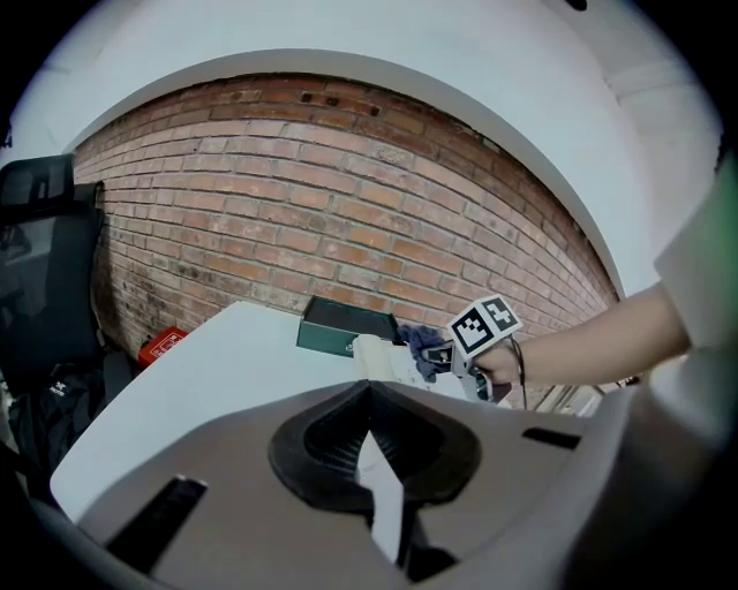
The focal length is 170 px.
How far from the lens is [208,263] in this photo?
16.99 inches

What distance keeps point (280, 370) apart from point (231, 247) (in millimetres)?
393

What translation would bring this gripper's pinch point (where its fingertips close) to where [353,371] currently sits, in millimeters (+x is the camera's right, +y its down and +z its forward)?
(-44, 117, 256)

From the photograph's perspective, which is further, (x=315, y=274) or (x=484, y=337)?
(x=315, y=274)

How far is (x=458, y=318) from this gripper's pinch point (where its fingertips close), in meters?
0.190

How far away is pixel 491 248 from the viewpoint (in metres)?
0.496

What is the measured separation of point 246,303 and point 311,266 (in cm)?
24.2

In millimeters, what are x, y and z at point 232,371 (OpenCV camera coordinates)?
(-250, 140, 255)

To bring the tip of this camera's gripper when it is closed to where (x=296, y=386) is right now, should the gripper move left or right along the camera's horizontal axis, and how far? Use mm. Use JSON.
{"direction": "left", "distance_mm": 141}

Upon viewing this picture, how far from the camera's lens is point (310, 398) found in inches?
3.16

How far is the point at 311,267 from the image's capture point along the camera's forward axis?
1.544ft

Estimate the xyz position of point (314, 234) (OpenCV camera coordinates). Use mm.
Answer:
(-149, -164, 443)

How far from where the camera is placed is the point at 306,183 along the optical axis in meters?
0.398

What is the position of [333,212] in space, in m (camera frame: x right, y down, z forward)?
(-0.094, -0.218, 0.430)

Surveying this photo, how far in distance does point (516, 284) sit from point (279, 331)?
0.811m

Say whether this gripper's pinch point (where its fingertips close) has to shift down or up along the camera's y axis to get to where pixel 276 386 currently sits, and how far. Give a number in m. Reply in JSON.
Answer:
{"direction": "down", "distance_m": 0.110}

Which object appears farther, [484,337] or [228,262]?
[228,262]

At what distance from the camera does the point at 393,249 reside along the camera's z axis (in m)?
0.474

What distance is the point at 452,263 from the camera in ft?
1.647

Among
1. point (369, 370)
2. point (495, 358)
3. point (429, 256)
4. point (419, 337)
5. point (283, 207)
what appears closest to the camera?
point (495, 358)

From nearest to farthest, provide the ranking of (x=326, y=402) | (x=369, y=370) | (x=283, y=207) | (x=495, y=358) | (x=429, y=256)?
(x=326, y=402), (x=495, y=358), (x=369, y=370), (x=283, y=207), (x=429, y=256)

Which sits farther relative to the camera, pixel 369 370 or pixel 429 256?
pixel 429 256

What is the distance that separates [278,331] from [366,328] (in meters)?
0.225

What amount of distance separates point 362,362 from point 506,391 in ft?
0.823

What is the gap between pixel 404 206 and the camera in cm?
43.9

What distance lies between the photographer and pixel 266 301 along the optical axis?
1.606 feet

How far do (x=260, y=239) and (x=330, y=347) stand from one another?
35.6 centimetres
